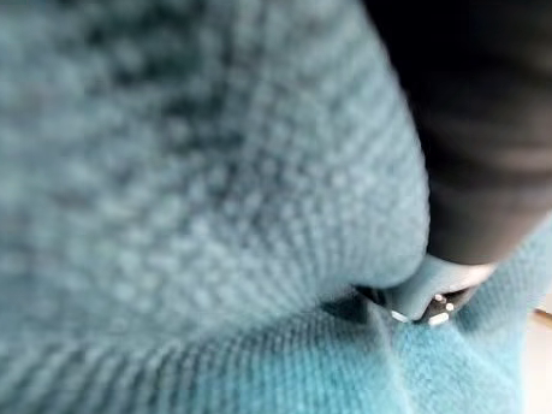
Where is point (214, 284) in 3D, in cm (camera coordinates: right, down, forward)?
(-1.0, 1.3, 6.4)

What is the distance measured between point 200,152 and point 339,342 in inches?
1.82

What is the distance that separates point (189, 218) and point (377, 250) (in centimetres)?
3.5

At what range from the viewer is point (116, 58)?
5.3 cm

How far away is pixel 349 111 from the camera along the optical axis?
0.054 meters

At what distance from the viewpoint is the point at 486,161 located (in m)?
0.058

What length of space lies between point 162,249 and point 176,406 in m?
0.026

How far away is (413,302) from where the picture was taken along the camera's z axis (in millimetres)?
79

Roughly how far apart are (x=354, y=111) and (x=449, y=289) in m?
0.047

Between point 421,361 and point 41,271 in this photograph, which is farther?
point 421,361

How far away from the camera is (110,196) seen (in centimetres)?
5.6

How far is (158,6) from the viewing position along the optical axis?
1.97 inches

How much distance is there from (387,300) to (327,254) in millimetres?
26

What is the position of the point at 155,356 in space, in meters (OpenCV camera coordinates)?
(-0.020, 0.026, 0.065)

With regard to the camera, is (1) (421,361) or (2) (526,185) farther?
(1) (421,361)

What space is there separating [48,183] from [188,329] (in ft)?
0.101

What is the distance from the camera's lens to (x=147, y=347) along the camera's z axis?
65mm

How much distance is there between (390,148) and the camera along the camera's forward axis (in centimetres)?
5.8

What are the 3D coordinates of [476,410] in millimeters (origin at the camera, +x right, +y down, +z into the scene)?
(53, 53, 87)

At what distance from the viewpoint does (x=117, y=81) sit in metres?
0.054
